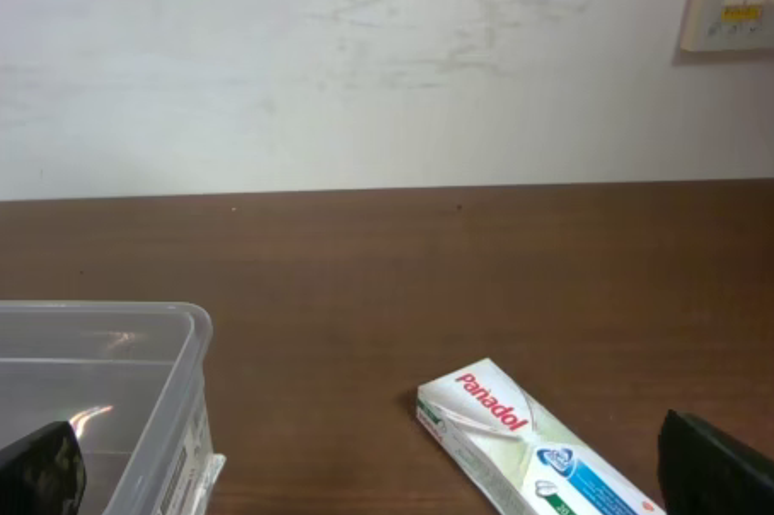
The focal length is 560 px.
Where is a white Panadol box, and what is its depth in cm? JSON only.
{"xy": [570, 505], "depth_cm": 23.9}
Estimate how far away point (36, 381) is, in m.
0.286
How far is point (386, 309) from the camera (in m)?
0.425
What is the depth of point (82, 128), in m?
0.599
